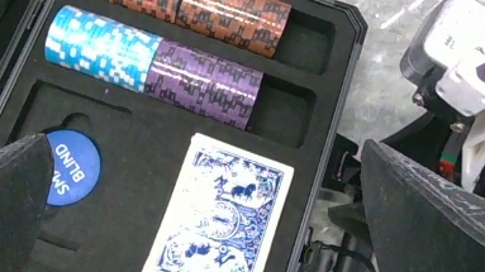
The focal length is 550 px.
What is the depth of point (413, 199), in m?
0.108
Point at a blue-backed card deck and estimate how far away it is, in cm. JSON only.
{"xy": [219, 220], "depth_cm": 32.5}
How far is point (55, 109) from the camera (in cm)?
34.5
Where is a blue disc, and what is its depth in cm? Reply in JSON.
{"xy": [72, 166], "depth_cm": 33.2}
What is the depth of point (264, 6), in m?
0.356
